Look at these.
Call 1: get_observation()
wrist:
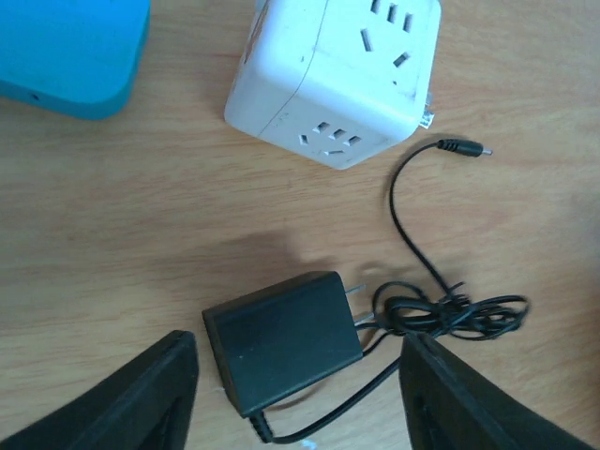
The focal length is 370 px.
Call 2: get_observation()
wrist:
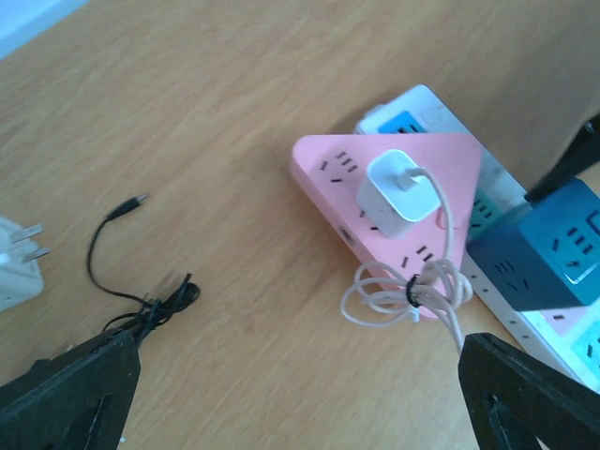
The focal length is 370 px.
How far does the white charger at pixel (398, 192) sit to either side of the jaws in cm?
5.4 cm to the right
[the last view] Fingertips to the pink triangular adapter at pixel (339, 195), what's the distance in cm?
16.3 cm
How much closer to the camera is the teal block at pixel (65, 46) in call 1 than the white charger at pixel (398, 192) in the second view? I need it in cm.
8.6 cm
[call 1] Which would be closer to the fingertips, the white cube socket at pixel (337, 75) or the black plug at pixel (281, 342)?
The black plug
